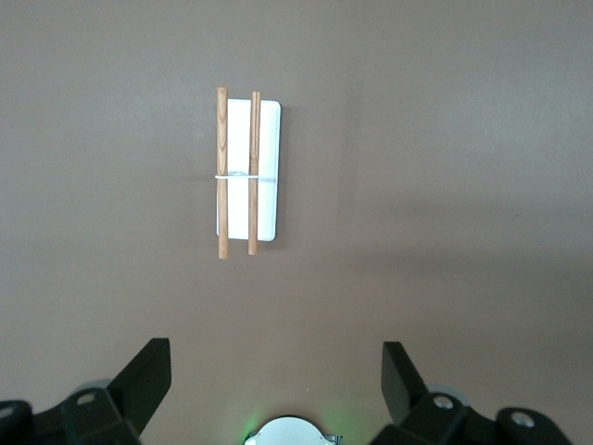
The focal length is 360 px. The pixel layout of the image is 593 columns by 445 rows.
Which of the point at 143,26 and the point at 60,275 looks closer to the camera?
the point at 143,26

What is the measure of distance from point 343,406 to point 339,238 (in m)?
0.347

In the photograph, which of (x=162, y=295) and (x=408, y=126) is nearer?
(x=408, y=126)

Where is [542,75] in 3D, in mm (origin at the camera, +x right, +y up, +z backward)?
(399, 248, -584)

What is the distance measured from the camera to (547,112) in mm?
595

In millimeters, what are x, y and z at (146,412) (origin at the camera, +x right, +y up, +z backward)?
(-55, -67, -129)

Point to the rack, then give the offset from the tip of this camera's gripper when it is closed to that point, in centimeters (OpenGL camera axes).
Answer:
(266, 166), offset (-4.7, 16.7, -46.0)

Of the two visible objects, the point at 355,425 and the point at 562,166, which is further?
the point at 355,425

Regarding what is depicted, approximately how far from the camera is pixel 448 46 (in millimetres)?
582

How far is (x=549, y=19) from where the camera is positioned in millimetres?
568

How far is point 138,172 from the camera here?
0.644 m

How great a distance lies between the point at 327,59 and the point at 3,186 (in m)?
0.630

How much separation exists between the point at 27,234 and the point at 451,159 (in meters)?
0.790

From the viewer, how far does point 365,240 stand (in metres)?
0.650

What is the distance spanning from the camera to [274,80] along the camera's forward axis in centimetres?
60.3

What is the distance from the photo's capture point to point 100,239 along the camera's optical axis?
0.671 metres

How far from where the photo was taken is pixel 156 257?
67.3 centimetres

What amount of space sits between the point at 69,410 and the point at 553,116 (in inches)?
28.96
